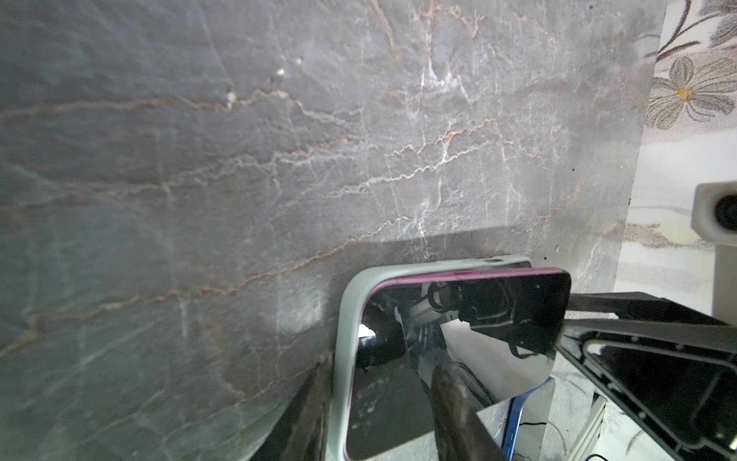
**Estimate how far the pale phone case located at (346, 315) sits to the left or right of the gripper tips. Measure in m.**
0.010 m left

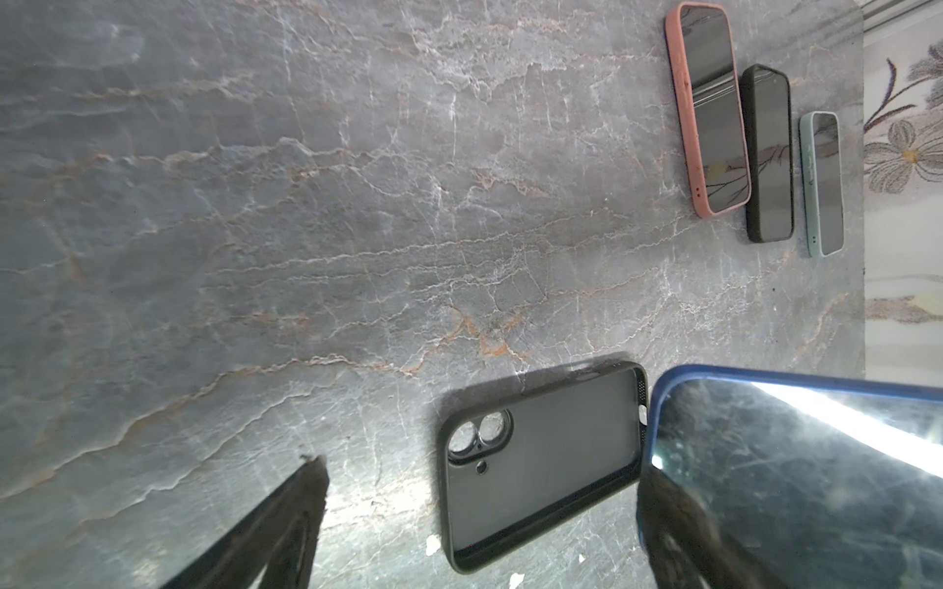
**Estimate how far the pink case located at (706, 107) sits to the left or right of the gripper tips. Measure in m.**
0.179 m right

